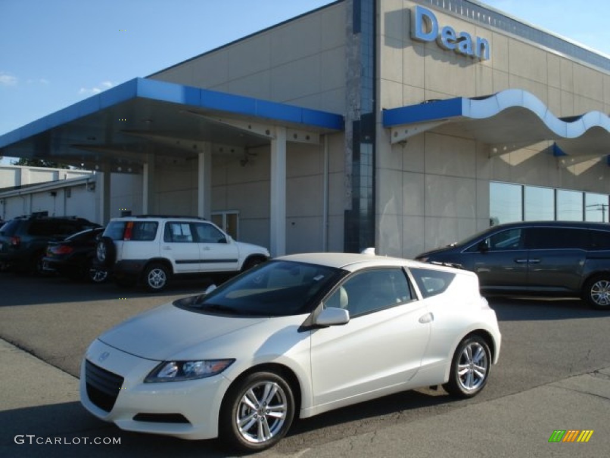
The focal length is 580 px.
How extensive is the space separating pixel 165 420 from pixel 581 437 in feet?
11.2

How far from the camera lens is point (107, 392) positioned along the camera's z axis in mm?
4301

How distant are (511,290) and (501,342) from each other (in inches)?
161

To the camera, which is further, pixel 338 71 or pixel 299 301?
pixel 338 71

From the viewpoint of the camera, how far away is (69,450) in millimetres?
4348

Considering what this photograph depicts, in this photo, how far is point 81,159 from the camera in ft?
83.5

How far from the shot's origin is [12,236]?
55.6 feet

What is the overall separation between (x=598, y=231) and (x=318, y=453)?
10.1m

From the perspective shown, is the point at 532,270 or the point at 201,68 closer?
the point at 532,270

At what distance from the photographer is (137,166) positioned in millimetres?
26828

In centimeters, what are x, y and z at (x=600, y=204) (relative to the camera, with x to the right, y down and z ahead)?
(1375, -112, 2684)

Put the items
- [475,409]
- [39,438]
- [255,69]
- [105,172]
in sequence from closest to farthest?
[39,438]
[475,409]
[255,69]
[105,172]

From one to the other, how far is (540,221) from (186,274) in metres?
8.12

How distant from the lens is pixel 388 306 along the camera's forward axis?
5.30m

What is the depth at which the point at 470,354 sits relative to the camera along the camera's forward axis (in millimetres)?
5875

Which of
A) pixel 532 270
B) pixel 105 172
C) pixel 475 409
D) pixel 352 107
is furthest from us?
pixel 105 172

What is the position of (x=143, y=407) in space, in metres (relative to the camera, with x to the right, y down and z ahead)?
(-1.14, 1.26, 4.07)

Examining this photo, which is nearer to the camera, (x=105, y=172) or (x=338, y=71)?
(x=338, y=71)

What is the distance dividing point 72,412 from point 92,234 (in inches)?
452

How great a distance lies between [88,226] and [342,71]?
9598 millimetres

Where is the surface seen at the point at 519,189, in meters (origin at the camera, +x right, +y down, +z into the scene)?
(8.39, -1.55, 22.56)

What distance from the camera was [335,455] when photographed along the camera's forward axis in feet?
14.2

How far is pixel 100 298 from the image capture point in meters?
12.7
